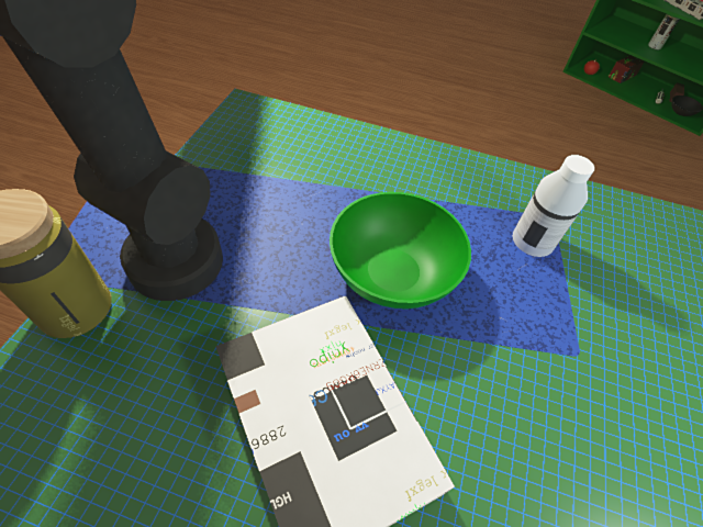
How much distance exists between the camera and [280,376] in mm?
421

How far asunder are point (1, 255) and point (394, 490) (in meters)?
0.36

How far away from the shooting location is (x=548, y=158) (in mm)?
1697

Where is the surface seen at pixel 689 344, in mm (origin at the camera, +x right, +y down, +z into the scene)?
(376, 90, 500)

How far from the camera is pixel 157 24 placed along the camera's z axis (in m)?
2.10

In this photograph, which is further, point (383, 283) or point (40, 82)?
point (383, 283)

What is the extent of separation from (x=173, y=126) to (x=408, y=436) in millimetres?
1596

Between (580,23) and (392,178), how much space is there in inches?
94.76

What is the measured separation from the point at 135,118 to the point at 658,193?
1808 mm

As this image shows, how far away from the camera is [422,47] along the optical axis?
6.989 feet

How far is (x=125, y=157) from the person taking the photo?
0.35 metres

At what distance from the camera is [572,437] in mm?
430

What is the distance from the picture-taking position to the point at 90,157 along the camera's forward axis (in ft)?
1.15

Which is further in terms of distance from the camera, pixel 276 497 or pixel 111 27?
pixel 276 497

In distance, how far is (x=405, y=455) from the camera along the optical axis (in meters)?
0.39

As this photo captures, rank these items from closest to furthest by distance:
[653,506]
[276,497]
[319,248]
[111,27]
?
[111,27]
[276,497]
[653,506]
[319,248]

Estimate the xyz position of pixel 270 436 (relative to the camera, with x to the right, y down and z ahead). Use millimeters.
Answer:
(-70, 149, 388)

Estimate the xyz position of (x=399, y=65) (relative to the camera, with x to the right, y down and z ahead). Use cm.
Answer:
(21.5, -89.2, 202.3)

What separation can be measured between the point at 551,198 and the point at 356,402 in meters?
0.30

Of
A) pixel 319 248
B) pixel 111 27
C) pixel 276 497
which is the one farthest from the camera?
pixel 319 248

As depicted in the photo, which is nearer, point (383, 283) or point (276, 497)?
point (276, 497)

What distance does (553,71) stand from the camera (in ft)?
6.81

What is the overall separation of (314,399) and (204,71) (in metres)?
1.84
